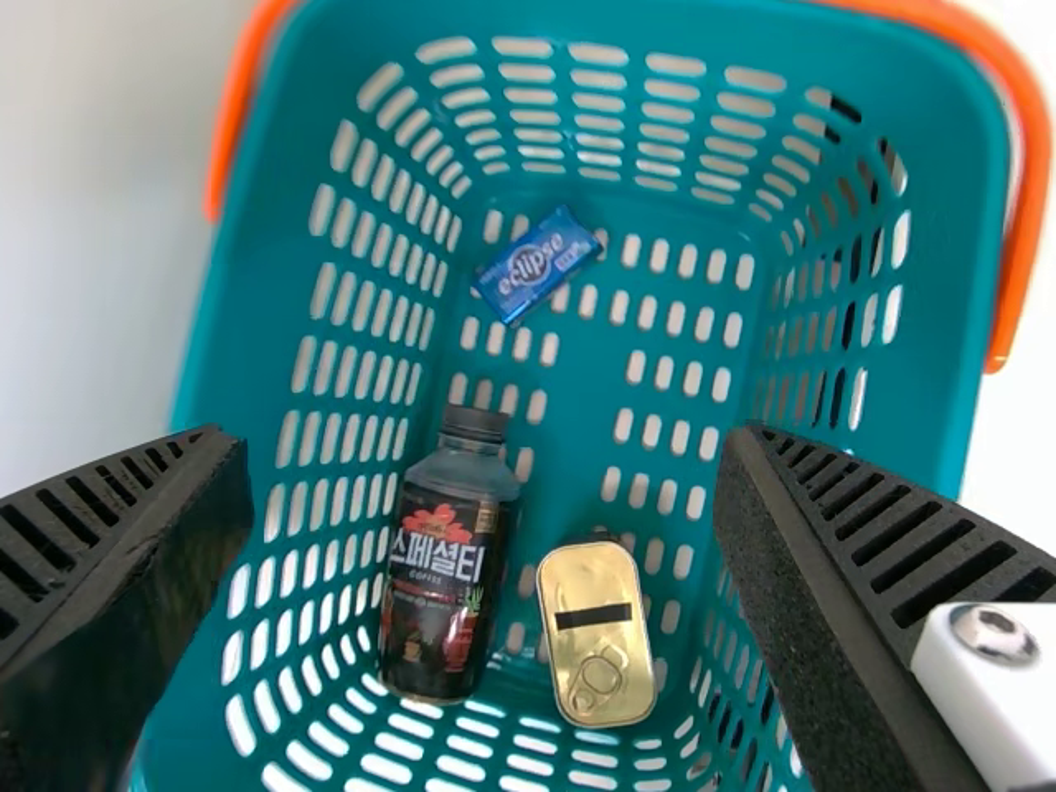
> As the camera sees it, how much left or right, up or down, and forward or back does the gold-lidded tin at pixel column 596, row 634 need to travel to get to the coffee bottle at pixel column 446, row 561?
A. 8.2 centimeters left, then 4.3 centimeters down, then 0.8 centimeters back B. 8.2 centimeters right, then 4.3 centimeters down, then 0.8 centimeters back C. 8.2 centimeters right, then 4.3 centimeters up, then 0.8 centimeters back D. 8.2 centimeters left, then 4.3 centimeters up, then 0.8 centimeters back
D
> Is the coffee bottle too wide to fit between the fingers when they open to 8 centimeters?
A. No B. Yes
A
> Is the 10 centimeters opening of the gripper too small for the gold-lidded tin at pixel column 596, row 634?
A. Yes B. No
B
